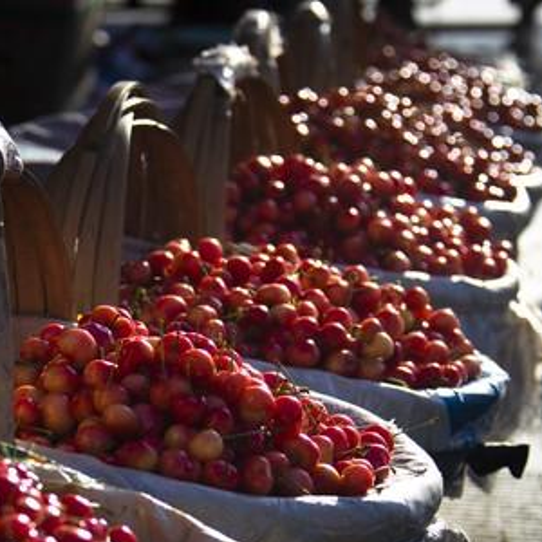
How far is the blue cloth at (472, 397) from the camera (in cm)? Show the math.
Edge pixels: (447, 426), (509, 376)
True size ≈ 14.1 cm
Size in pixels = sqrt((509 - 447)^2 + (426 - 376)^2) = 80 px
Focal length ≈ 2170 px
Distance = focal length * true size / size in pixels = 2170 * 14.1 / 80 = 382.5 cm
